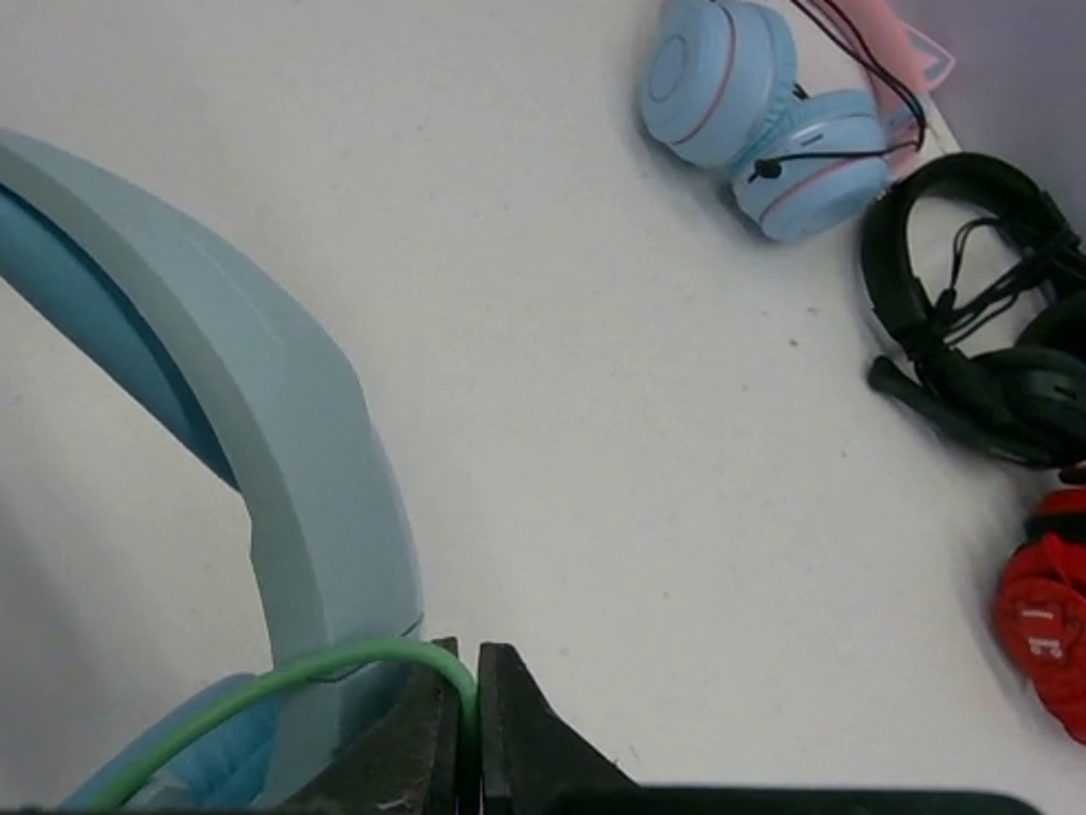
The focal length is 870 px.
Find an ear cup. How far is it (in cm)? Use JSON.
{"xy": [721, 73], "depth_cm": 42.4}
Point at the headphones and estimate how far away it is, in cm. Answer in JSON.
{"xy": [1049, 401], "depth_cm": 47.1}
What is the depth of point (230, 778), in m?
0.145
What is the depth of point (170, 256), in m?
0.123
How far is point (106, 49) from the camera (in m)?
0.397
